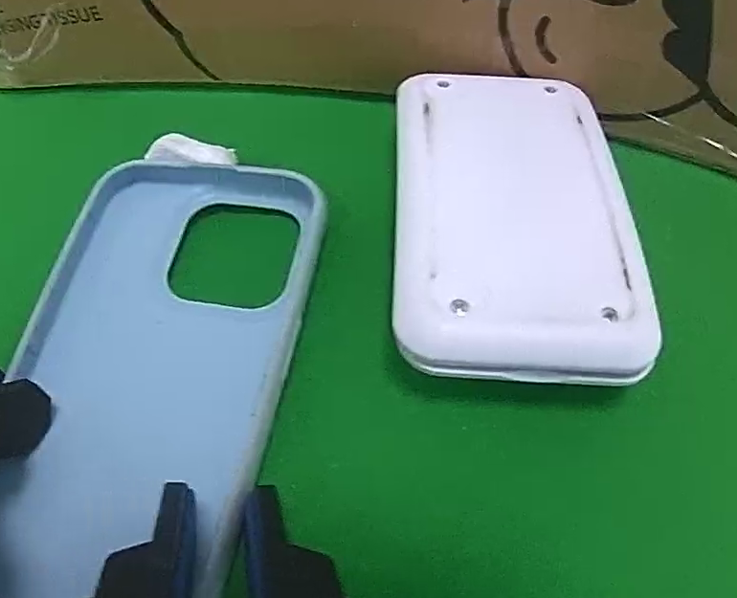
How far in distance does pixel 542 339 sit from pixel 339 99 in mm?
119

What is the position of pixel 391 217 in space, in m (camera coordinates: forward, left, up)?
(0.166, -0.007, 0.023)

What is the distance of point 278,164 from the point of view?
18.2 cm

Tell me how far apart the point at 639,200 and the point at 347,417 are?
0.12 meters

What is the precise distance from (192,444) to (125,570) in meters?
0.05

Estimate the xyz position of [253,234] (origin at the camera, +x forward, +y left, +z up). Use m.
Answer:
(0.161, 0.032, 0.018)

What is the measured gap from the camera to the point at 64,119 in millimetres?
214

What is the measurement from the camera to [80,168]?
19.3cm

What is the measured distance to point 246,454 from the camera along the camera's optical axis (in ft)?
0.41

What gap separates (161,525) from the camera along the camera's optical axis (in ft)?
0.32

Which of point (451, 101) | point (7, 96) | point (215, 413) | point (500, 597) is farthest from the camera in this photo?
point (7, 96)

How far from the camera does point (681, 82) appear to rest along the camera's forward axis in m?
0.16

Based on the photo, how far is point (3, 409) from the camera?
11.3cm

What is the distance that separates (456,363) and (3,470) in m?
0.11

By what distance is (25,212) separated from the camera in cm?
18.3

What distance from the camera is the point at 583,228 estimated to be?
0.14m

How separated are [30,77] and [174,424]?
18.3 centimetres

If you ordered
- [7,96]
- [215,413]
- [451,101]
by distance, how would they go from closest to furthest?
[215,413]
[451,101]
[7,96]

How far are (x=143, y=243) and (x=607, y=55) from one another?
15.0 cm

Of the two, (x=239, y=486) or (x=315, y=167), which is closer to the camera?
(x=239, y=486)

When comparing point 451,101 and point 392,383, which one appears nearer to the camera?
point 392,383

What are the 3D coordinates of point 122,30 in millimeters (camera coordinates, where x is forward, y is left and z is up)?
(187, 84, 101)

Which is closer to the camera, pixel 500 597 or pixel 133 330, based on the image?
pixel 500 597
